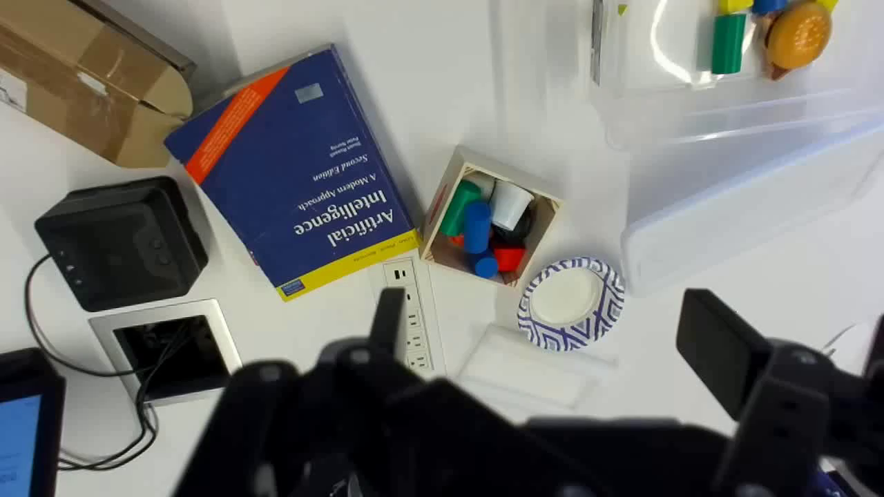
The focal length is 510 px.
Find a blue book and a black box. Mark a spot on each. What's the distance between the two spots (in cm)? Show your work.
Blue book: at (293, 176), depth ≈ 54.6 cm
Black box: at (123, 241), depth ≈ 52.7 cm
Offset in the image plane ≈ 18.6 cm
Depth offset = 54.6 - 52.7 = 1.9 cm
Distance = √(offset in the image plane² + depth offset²) = √(18.6² + 1.9²) = 18.7 cm
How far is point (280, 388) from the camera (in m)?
0.10
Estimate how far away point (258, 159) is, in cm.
52.3
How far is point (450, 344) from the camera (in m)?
0.76
